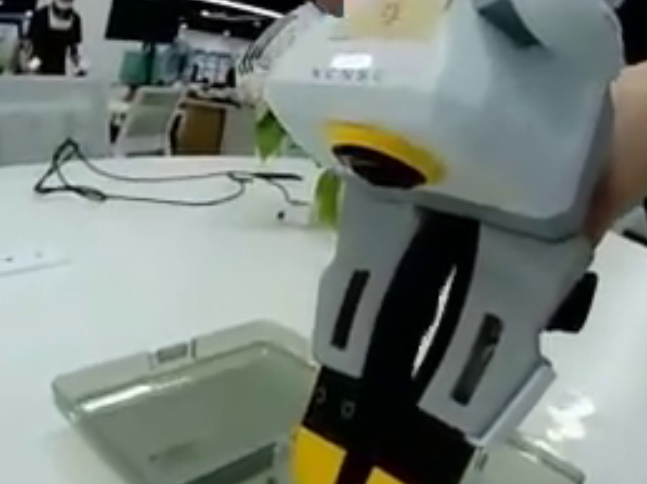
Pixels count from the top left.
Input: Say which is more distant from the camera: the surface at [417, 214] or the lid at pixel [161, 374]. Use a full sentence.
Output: Of the surface at [417, 214] and the lid at pixel [161, 374], the one with the larger depth is the lid at pixel [161, 374].
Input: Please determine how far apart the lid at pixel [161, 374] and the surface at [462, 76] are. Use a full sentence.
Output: The Euclidean distance from the lid at pixel [161, 374] to the surface at [462, 76] measures 0.249 m.
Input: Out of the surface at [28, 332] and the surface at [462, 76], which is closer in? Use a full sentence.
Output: Of the surface at [28, 332] and the surface at [462, 76], the camera is closer to the surface at [462, 76].
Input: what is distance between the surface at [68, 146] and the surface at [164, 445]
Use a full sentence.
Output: The distance of the surface at [68, 146] from the surface at [164, 445] is about 0.665 m.
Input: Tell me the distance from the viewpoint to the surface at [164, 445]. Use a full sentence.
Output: In camera coordinates, the surface at [164, 445] has a depth of 0.223 m.
